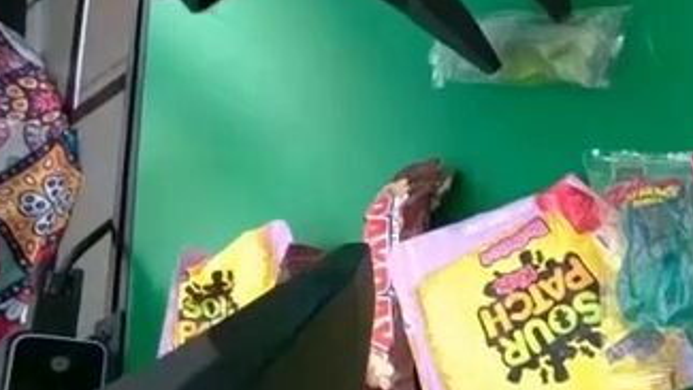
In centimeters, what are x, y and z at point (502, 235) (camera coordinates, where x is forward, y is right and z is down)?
(22.5, 5.2, 1.3)

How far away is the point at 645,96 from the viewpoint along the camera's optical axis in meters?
0.221

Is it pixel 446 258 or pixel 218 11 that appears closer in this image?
pixel 446 258

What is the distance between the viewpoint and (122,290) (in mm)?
403

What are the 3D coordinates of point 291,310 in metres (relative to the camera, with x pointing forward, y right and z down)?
(0.082, -0.006, 0.013)

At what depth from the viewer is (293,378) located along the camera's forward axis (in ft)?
0.247

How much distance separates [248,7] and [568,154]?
234 millimetres

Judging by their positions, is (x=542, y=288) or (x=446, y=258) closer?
(x=542, y=288)

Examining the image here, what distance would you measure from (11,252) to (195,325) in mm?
2118

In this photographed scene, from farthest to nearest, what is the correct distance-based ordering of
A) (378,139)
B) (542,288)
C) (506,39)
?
(378,139) > (506,39) > (542,288)

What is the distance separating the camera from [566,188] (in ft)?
0.740

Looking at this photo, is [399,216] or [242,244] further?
[242,244]

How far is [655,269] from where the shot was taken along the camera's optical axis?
0.188 meters

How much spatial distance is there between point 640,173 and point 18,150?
243.3cm

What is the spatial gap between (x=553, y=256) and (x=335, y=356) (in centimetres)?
14.2

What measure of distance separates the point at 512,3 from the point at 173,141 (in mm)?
220

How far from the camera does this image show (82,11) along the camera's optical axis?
8.821 ft

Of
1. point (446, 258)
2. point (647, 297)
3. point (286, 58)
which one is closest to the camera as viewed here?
point (647, 297)

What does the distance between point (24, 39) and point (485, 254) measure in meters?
2.820

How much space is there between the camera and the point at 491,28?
0.882ft

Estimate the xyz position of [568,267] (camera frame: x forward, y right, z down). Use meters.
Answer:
(0.209, 0.069, 0.023)

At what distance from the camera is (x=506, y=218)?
0.228 m

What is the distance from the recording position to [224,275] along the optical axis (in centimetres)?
30.9
